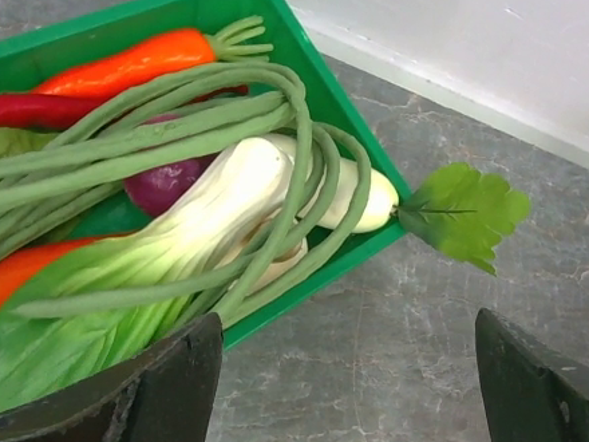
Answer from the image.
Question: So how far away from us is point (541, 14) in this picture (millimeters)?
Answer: 440 millimeters

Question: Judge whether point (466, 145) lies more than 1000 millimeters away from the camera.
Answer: nope

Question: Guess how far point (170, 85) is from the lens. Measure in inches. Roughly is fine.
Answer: 16 inches

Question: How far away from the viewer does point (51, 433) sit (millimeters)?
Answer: 71 millimeters

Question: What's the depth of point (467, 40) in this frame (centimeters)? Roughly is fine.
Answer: 49 centimeters

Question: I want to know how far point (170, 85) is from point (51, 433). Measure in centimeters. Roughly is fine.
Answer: 36 centimeters

